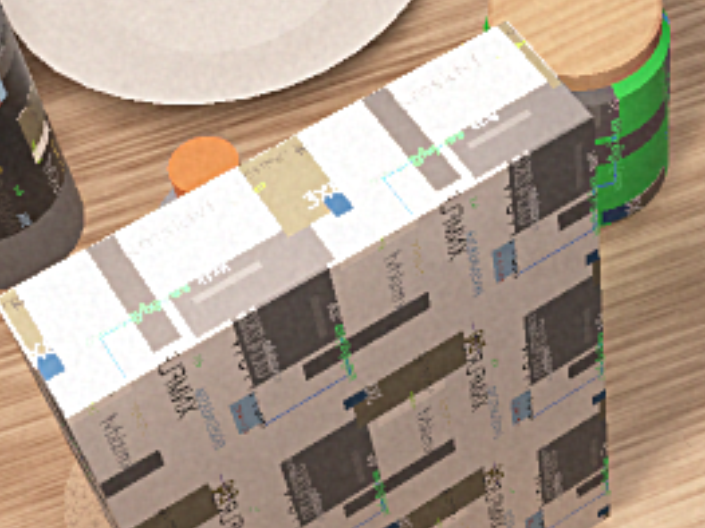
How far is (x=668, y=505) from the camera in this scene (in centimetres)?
83.9

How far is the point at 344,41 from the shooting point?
0.991 meters

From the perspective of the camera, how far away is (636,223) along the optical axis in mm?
925

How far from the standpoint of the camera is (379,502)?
0.709 meters

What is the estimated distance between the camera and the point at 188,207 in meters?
0.601

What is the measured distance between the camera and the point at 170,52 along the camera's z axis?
1020 mm
